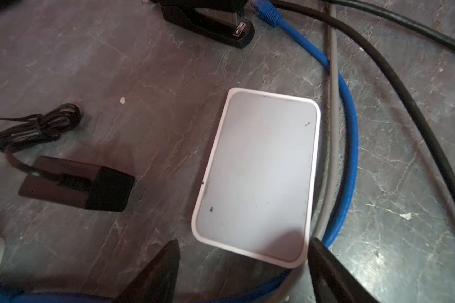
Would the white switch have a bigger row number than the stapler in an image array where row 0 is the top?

yes

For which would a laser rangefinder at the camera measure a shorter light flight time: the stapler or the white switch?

the white switch

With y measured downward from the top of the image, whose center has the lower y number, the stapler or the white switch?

the stapler

